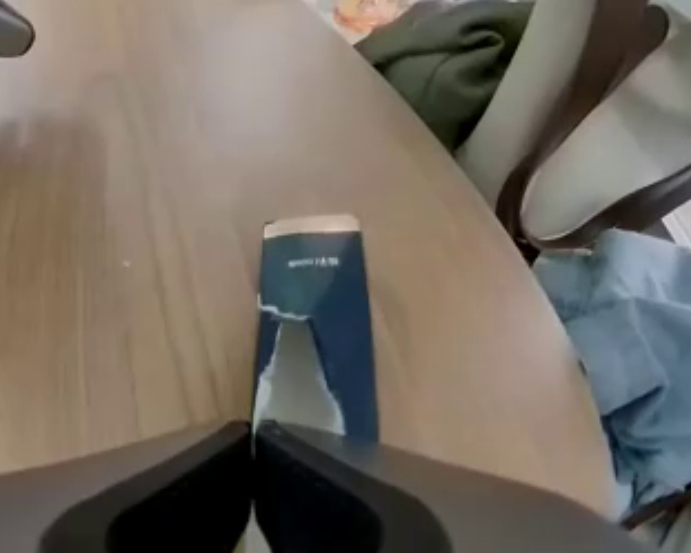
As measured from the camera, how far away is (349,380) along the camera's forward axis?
0.388 feet

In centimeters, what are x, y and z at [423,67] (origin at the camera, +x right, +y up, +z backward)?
(7.8, 18.6, -28.2)

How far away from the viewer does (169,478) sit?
6.5 cm

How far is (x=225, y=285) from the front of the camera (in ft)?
0.46

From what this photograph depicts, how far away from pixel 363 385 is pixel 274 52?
0.27 meters

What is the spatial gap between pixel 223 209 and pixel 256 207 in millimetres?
17

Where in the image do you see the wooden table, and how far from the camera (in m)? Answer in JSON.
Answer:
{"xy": [47, 254], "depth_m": 0.115}

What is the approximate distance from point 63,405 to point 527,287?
0.791 ft

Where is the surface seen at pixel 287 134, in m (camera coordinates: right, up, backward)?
(-0.034, 0.090, -0.200)

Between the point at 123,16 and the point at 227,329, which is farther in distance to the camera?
the point at 123,16

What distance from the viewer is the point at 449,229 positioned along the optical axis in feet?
0.66

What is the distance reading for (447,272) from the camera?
184mm

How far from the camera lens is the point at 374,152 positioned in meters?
0.22

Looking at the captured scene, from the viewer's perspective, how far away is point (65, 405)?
0.307 feet

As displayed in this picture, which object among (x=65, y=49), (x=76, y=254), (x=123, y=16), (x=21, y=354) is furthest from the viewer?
(x=123, y=16)

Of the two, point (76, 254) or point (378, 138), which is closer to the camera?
point (76, 254)

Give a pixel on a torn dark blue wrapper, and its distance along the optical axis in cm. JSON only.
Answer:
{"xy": [316, 329], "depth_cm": 12.0}

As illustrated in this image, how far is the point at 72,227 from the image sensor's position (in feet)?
0.41

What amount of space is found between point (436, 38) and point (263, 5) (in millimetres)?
195
